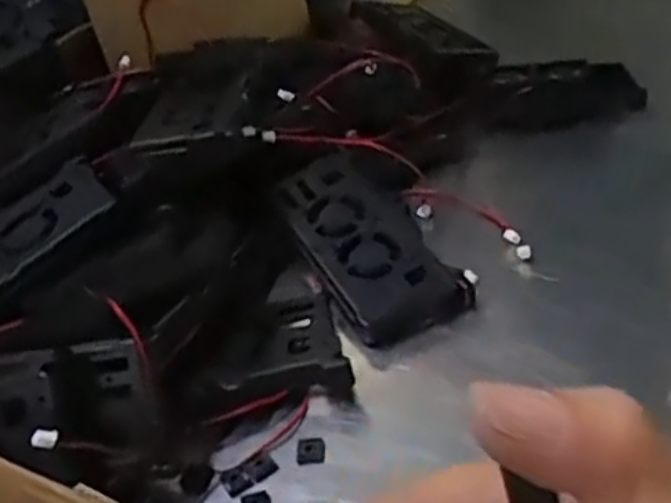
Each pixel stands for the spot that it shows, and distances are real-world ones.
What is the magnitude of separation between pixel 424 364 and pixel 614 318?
4.09 inches

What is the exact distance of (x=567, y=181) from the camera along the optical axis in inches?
21.41

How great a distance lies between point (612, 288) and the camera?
460mm

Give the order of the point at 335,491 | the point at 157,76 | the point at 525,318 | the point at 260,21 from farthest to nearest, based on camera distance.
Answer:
the point at 260,21 > the point at 157,76 > the point at 525,318 > the point at 335,491

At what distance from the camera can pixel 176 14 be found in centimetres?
66.9

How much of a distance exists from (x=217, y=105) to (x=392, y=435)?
0.823 ft

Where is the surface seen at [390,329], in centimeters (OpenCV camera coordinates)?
(3.1, 4.3, 46.1)

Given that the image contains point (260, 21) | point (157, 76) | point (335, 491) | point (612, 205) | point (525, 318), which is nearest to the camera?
point (335, 491)

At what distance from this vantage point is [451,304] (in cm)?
46.8

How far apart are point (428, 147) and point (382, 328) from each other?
0.176 metres

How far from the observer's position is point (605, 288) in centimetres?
46.1

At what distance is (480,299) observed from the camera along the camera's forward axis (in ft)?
1.560

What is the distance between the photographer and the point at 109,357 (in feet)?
1.337

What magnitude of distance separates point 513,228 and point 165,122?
0.230 metres

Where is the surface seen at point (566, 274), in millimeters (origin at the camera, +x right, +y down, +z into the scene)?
(134, 13, 479)

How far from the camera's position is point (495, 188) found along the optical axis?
54.5 centimetres

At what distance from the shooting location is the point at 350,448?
0.413 metres

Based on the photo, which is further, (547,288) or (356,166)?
(356,166)

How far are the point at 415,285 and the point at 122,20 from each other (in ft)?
1.214

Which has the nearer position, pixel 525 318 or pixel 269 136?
pixel 525 318

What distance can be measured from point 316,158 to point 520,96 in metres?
0.163

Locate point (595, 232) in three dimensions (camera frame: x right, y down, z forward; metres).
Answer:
(0.158, -0.011, 0.500)
